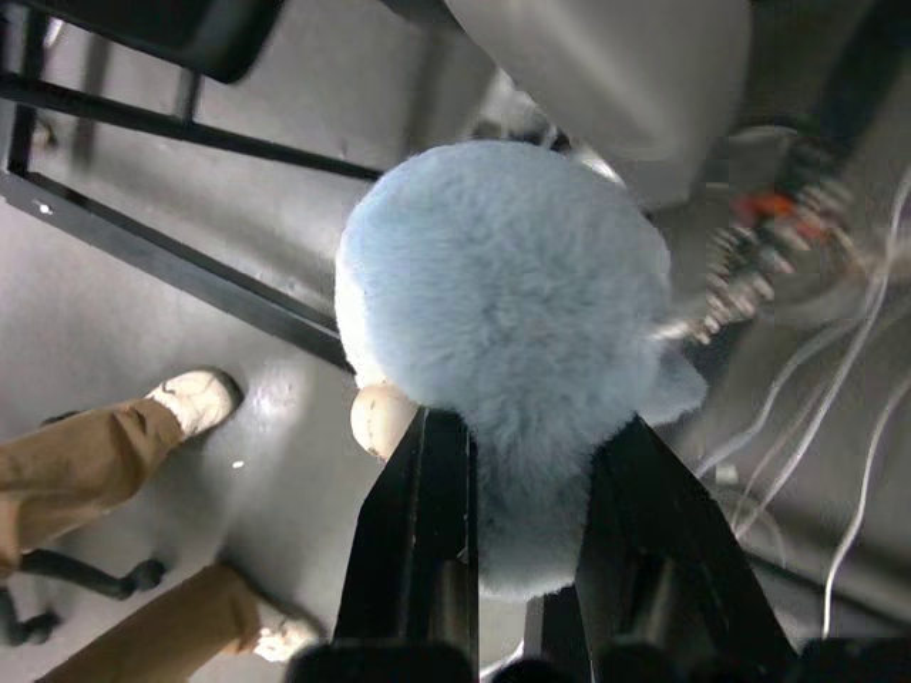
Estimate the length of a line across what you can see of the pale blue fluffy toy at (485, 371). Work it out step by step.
Physical size: about 5.5 cm
Opposite edges: (379, 456), (660, 233)
Apparent size = sqrt((660 - 379)^2 + (456 - 233)^2) = 359 px
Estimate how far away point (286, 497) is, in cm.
92.8
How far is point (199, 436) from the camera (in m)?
0.936
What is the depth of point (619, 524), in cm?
6.7
